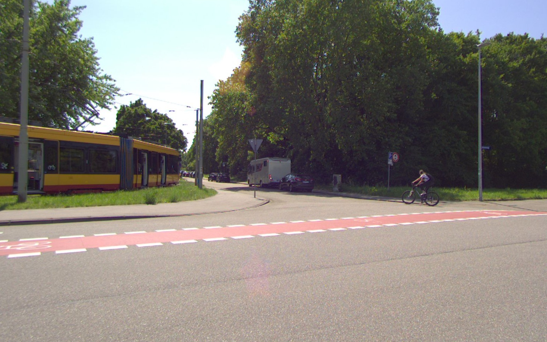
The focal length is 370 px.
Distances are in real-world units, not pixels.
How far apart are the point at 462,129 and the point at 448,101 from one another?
105 inches

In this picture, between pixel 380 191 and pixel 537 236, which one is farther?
pixel 380 191

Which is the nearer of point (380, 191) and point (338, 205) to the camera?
point (338, 205)

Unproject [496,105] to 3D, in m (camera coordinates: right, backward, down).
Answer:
(21.95, -37.34, -6.25)

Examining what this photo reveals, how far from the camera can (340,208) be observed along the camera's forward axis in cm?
1445

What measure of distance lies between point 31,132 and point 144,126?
5693cm

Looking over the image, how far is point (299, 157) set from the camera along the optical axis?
37771 mm

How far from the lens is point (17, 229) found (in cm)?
844

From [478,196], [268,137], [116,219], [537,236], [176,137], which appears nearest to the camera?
[537,236]

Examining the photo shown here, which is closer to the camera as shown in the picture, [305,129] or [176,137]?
[305,129]

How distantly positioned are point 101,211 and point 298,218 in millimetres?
6291

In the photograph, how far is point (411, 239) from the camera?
8.10 metres

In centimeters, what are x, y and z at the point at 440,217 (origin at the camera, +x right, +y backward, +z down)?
(543, -1234, 144)

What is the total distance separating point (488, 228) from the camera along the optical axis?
32.7ft

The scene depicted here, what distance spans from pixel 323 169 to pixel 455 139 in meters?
12.2

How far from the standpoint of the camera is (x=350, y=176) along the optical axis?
115 ft

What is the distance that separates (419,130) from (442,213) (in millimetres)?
24171

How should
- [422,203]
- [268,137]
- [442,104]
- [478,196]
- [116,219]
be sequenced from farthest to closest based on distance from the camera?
[268,137]
[442,104]
[478,196]
[422,203]
[116,219]

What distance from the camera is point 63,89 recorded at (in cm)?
3154

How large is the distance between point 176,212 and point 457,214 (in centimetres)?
966

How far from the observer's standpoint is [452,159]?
112 ft

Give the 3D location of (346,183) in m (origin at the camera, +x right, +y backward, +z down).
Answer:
(6.46, -33.33, 1.06)

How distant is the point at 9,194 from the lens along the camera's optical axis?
46.8 feet
